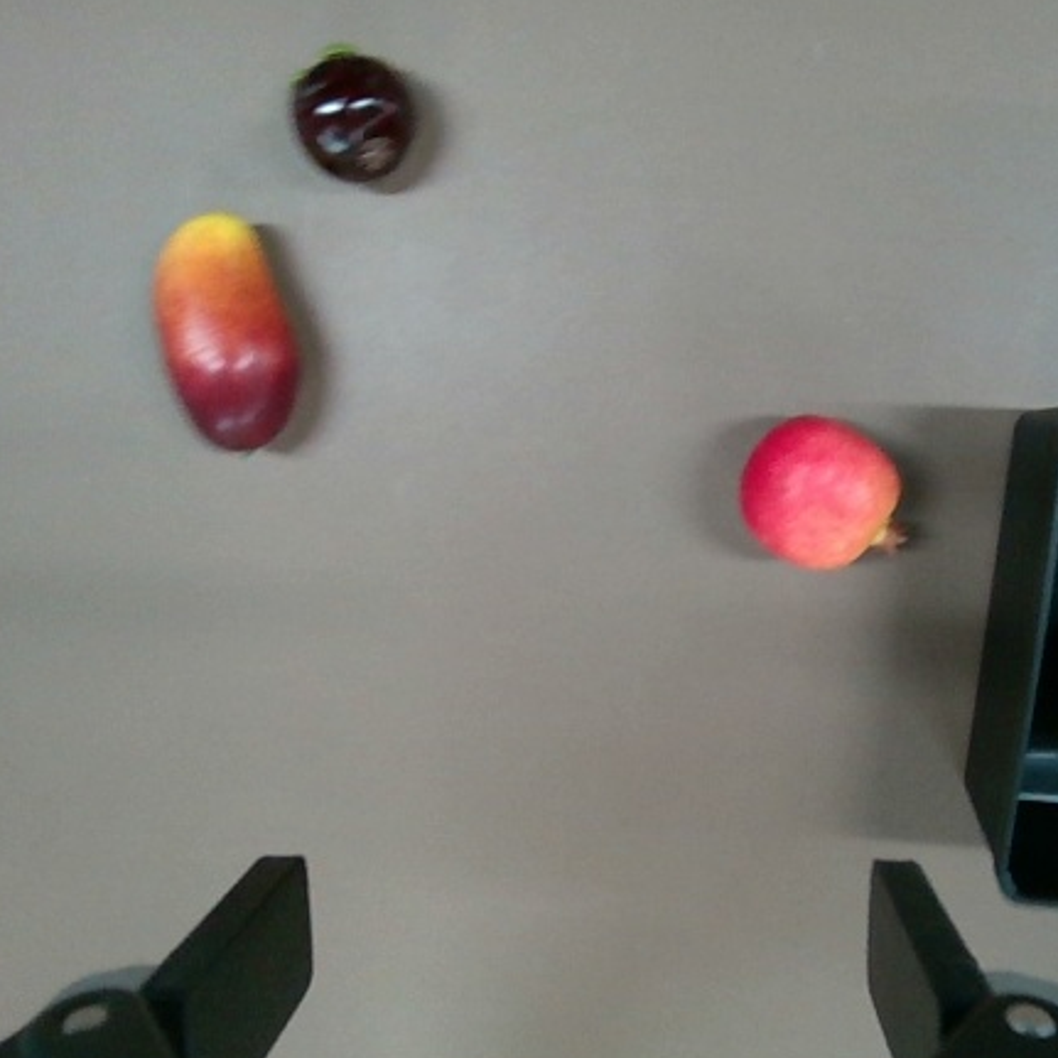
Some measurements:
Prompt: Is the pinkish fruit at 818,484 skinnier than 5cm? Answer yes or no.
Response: No

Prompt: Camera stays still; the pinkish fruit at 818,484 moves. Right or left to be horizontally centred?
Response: left

